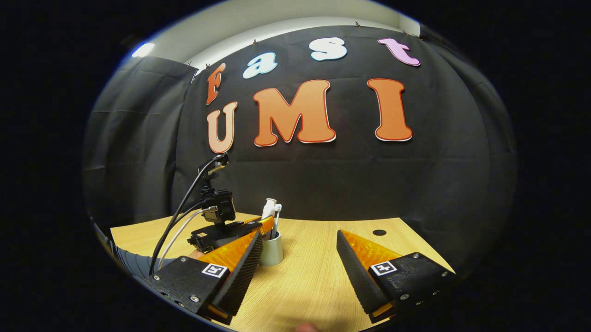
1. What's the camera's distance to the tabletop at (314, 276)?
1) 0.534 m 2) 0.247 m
2) 0.247 m
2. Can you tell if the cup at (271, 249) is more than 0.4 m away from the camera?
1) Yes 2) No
2) No
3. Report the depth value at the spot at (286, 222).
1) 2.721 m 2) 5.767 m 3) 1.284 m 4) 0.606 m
4) 0.606 m
